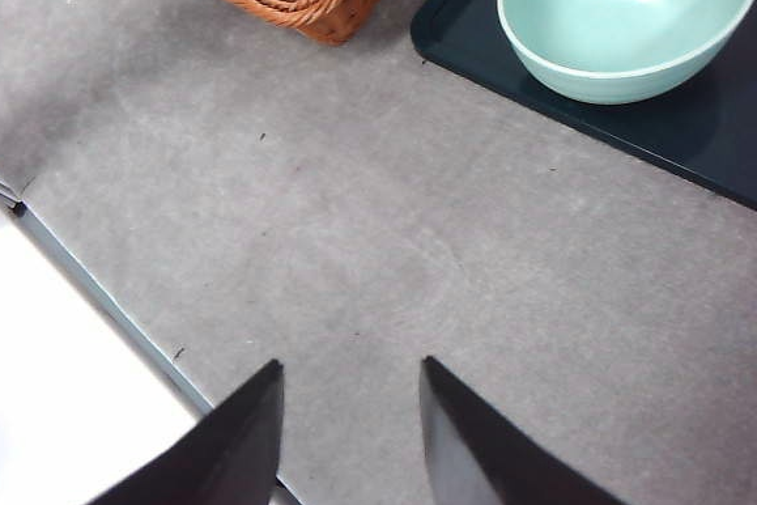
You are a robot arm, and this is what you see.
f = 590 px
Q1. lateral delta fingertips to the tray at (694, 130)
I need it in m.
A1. 0.181 metres to the right

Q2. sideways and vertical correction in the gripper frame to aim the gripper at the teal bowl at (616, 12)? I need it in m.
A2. 0.158 metres to the right, then 0.069 metres up

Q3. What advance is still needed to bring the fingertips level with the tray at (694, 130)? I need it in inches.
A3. 8.1 inches

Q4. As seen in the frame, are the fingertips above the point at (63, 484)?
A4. yes

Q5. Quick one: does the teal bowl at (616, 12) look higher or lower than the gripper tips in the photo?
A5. higher

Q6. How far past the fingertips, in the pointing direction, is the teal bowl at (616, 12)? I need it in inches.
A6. 10.7 inches

